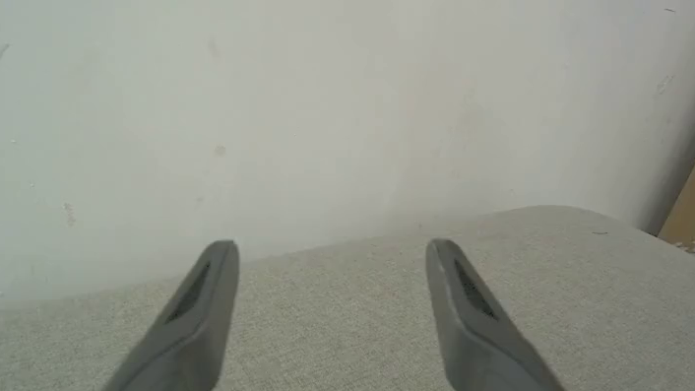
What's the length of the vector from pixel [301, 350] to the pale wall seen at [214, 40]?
10.3 inches
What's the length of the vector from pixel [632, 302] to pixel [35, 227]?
17.8 inches
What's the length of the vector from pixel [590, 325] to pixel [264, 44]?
13.0 inches
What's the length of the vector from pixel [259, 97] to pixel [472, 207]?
14.3 inches
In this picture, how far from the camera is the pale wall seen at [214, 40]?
15.6 inches
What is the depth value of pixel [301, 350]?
10.4 inches
